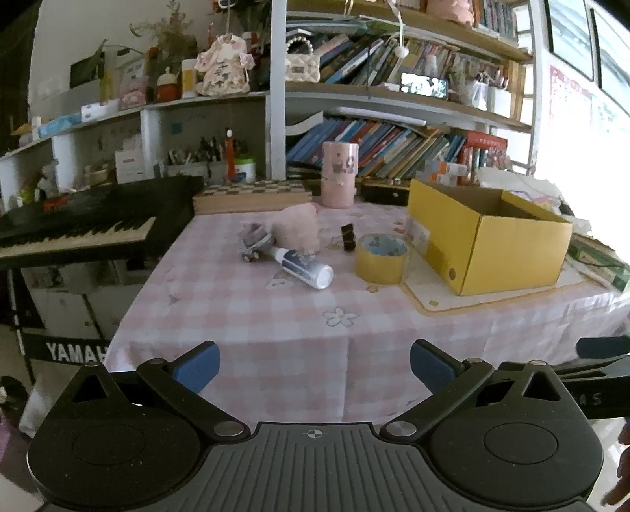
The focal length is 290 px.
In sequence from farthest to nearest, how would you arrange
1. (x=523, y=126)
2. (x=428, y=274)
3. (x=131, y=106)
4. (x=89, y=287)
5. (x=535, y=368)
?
(x=89, y=287)
(x=523, y=126)
(x=131, y=106)
(x=428, y=274)
(x=535, y=368)

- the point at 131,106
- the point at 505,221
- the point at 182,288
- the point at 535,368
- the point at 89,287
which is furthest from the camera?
the point at 89,287

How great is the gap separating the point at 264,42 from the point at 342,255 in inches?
26.72

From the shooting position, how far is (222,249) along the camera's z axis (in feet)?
1.588

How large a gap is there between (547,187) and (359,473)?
41.59 inches

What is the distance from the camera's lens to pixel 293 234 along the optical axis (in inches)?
17.15

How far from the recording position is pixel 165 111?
0.829 metres

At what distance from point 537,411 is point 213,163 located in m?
1.000

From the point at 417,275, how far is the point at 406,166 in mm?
611

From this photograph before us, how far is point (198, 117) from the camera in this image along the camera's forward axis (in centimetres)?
90.1

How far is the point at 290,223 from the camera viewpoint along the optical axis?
17.15 inches

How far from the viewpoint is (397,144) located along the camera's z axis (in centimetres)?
86.3

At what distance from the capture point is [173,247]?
0.492 meters

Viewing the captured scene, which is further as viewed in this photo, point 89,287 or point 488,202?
point 89,287

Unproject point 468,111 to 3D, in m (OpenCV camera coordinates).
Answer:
(0.485, -0.512, 0.750)

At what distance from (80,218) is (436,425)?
853 mm

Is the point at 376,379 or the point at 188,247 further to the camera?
the point at 188,247

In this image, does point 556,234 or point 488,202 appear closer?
point 556,234

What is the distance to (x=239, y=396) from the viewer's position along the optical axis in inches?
12.95

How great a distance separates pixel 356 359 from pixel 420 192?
30.9 centimetres

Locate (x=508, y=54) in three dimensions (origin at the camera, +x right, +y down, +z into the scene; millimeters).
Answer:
(712, -807, 693)

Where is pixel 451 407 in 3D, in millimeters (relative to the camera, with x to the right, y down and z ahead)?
(35, 36, 66)

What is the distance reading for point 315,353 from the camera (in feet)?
1.013
